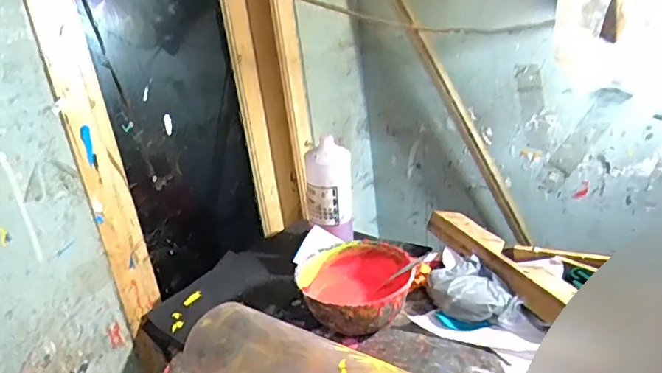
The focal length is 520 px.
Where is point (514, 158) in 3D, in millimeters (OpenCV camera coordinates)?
(381, -59, 1083)

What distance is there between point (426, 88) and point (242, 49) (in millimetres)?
382

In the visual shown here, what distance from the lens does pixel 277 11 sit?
39.08 inches

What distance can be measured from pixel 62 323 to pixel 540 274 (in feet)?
2.248

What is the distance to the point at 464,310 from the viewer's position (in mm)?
737

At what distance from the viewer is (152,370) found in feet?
2.795

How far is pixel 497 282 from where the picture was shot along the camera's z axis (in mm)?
763

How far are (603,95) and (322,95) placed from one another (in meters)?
0.563

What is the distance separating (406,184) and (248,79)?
477 millimetres

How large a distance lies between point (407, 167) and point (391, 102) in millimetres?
179

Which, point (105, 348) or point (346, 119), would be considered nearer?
point (105, 348)

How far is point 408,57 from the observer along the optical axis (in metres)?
1.037

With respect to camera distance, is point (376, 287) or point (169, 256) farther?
point (169, 256)

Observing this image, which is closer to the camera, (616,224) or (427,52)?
(427,52)

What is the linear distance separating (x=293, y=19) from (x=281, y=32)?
1.30 inches

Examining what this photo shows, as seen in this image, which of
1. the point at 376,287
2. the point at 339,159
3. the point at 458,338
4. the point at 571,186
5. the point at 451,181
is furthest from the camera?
the point at 451,181

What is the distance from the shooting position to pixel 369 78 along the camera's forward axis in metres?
1.162

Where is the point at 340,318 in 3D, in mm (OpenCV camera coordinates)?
(14, 182, 716)

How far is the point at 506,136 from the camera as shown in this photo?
42.28 inches

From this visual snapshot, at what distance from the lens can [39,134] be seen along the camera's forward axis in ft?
2.224

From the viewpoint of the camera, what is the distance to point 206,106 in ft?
4.689

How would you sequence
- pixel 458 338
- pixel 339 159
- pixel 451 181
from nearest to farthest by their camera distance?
pixel 458 338 → pixel 339 159 → pixel 451 181

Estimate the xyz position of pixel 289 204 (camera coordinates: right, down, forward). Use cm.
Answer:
(-9.3, 4.0, 115.8)
